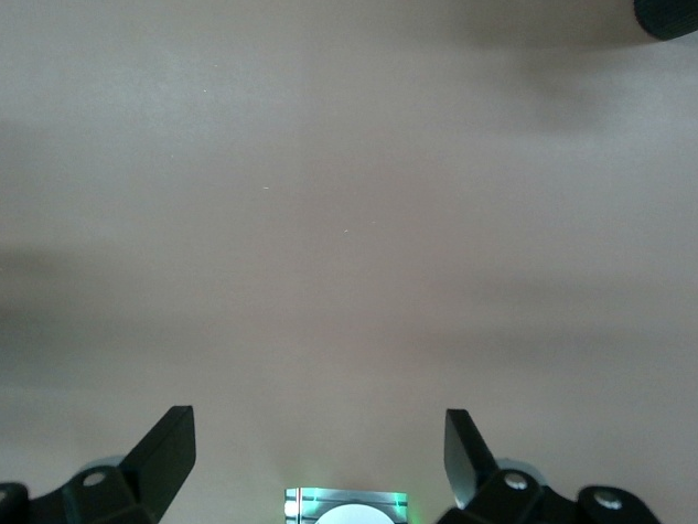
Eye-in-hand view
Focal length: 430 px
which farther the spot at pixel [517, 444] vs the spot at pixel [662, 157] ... spot at pixel [517, 444]
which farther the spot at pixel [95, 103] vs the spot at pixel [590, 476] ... spot at pixel [590, 476]
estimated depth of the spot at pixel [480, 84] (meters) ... 0.544
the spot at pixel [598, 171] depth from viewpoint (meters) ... 0.563
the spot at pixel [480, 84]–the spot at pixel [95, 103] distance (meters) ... 0.504
